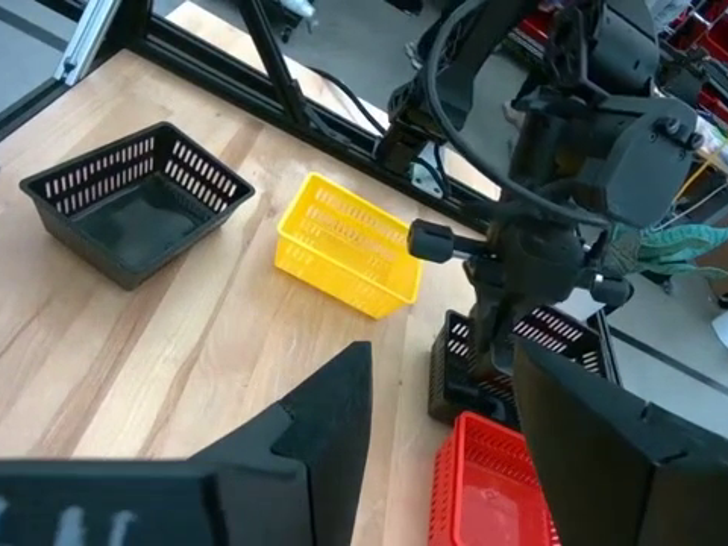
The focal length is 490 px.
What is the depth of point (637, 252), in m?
0.609
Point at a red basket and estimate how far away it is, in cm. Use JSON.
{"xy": [489, 508], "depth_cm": 44.4}
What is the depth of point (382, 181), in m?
0.680
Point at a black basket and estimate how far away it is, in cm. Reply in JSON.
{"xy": [141, 196], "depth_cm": 46.9}
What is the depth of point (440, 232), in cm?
38.3
